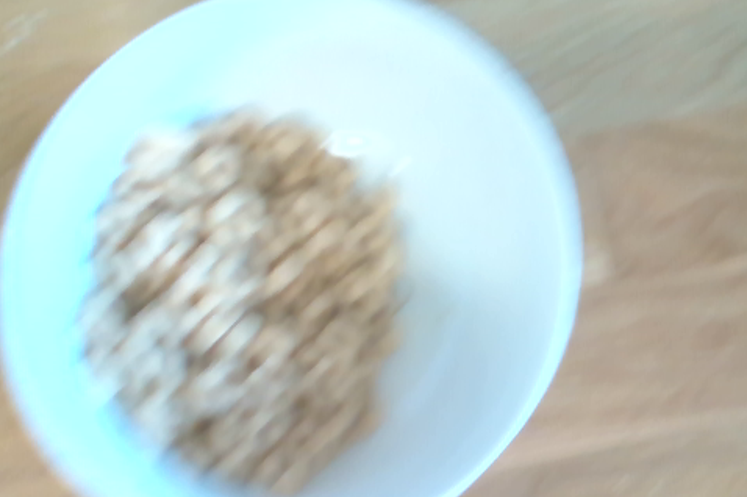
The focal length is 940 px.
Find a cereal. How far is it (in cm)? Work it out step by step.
Position in the image: (241, 318)
Opposite edges: (217, 478), (270, 118)
Span in pixels = sqrt((270 - 217)^2 + (478 - 118)^2) = 364 px
Actual span ≈ 10.6 cm
Distance = focal length * actual span / span in pixels = 940 * 10.6 / 364 = 27.4 cm
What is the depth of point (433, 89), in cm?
26.7
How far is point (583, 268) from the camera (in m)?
0.304
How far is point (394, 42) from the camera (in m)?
0.262
